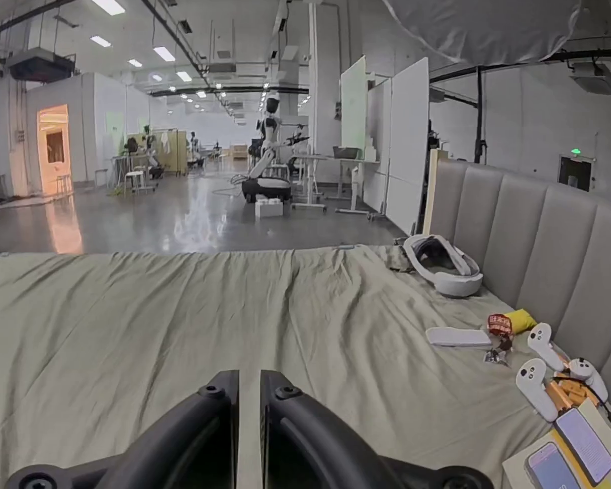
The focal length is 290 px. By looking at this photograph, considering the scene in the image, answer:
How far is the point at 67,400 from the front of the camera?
0.916ft

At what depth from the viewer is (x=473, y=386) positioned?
1.374 feet

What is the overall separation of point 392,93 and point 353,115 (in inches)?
34.00

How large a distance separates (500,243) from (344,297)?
1.592 ft

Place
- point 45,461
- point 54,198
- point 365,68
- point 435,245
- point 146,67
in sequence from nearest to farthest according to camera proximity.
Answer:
point 45,461 → point 435,245 → point 365,68 → point 54,198 → point 146,67

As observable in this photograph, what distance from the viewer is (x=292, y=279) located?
2.524 ft

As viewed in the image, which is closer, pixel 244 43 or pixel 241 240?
pixel 241 240

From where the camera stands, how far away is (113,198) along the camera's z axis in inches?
169.00

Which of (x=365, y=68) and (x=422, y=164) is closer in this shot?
(x=422, y=164)

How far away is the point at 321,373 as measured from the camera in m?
0.445

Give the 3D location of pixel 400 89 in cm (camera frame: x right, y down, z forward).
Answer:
(111.2, -169.9, 282.8)

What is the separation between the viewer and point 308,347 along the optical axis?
0.503 m

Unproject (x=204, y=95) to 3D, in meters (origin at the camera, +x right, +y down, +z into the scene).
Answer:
(-2.263, -3.600, 5.967)

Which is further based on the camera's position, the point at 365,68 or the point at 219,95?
the point at 219,95

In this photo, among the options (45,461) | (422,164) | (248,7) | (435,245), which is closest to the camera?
(45,461)

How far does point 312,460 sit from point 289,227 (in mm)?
3035

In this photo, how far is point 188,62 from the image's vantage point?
5856 millimetres

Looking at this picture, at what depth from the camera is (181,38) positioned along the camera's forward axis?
17.800 ft

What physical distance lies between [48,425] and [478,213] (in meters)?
1.107

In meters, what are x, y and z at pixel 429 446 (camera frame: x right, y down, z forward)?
(0.185, 0.269, 0.311)

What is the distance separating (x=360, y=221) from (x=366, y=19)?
5.052 metres

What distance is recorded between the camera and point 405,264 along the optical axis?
2.947 feet

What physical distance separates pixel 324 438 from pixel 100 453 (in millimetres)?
366
